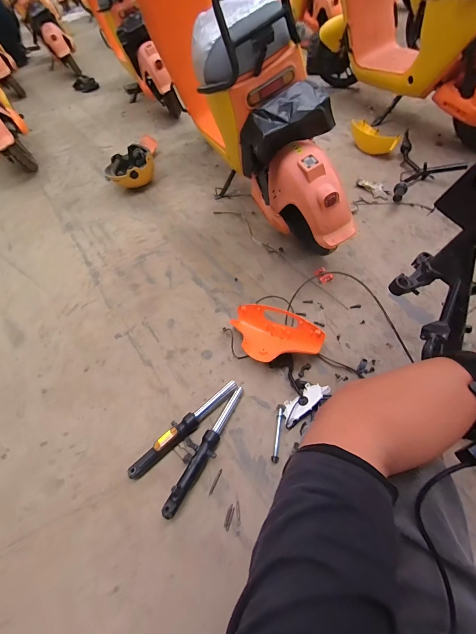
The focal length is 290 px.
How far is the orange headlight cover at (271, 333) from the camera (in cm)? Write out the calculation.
Edges: (230, 322), (320, 350)
Real span ≈ 29.8 cm
Span in pixels = √((320 − 230)² + (350 − 322)²) = 94 px
Distance = focal length × real span / span in pixels = 290 × 29.8 / 94 = 91.9 cm
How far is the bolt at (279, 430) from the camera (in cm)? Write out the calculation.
Edges: (281, 404), (274, 464)
Real span ≈ 16.3 cm
Span in pixels = √((281 − 274)² + (464 − 404)²) = 60 px
Distance = focal length × real span / span in pixels = 290 × 16.3 / 60 = 78.8 cm
